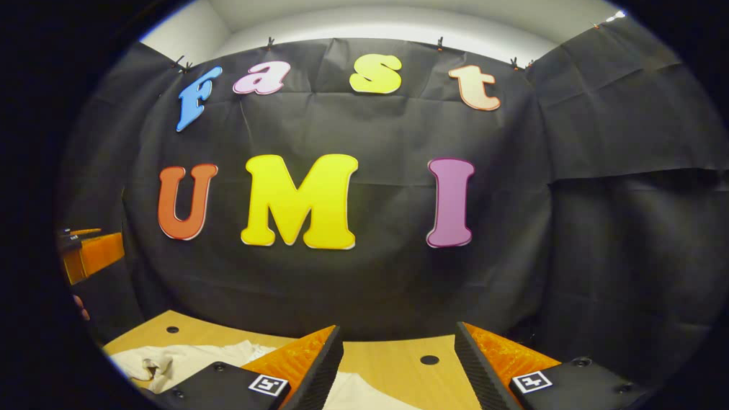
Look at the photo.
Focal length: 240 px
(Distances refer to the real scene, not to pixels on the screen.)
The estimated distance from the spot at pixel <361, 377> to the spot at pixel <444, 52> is 139.1 cm.
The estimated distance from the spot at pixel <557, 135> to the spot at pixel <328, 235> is 97.3 cm.
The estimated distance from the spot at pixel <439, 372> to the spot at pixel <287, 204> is 69.6 cm.
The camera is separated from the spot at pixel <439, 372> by 43.4 cm.
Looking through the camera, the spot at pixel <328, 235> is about 67.2 cm away.
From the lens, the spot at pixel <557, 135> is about 65.0 cm away.
